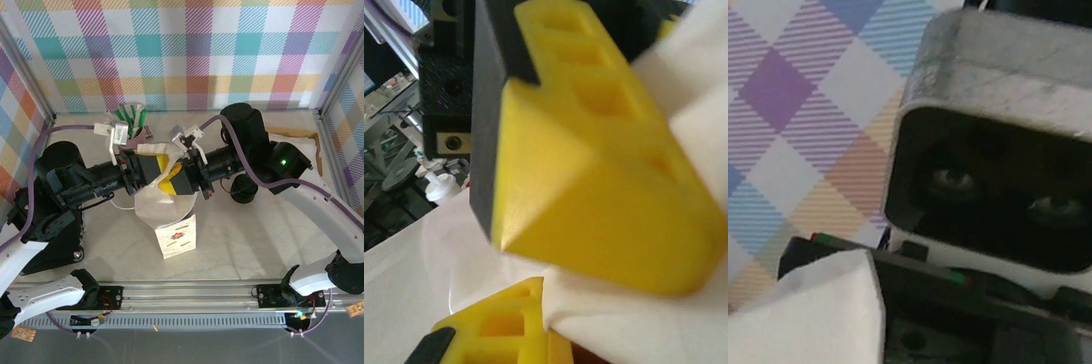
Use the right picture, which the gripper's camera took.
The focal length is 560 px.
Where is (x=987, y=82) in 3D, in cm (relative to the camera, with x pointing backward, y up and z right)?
(-9.0, 1.5, 1.1)

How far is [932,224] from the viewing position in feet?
0.41

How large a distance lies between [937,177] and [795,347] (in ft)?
0.15

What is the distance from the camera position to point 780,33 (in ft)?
2.53

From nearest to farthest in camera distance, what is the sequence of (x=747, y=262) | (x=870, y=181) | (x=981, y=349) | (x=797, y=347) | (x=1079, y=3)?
(x=797, y=347)
(x=981, y=349)
(x=1079, y=3)
(x=870, y=181)
(x=747, y=262)

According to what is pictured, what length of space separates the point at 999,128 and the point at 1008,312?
2.17 inches

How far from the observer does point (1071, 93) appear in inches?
3.54

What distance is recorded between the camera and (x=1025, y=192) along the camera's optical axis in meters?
0.11

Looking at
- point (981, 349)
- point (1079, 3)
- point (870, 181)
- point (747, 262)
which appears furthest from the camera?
point (747, 262)

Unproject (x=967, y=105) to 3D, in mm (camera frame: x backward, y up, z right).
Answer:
(-89, 12, 8)

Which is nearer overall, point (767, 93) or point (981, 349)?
point (981, 349)

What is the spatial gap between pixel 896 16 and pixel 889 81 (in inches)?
3.20

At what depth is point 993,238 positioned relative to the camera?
0.12 m

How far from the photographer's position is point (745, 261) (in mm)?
837

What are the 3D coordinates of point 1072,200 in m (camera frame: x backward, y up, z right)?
(-0.104, -0.003, 0.027)

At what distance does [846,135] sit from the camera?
2.553 feet

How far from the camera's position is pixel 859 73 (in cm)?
76.0

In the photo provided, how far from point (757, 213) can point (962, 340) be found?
0.73 m

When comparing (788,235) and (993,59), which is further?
(788,235)

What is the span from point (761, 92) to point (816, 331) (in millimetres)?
755

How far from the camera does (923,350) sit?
124 millimetres
